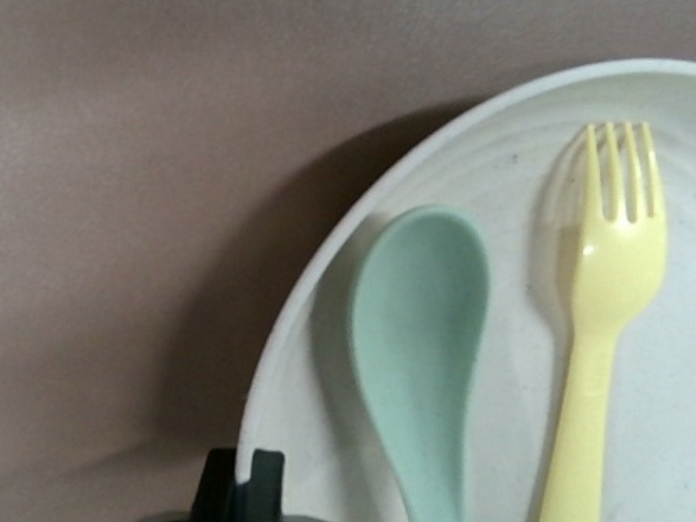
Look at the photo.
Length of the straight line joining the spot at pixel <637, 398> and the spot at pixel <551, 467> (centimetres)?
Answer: 3.6
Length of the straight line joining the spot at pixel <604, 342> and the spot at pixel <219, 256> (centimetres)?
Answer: 11.2
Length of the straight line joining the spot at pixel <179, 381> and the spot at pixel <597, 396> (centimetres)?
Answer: 12.0
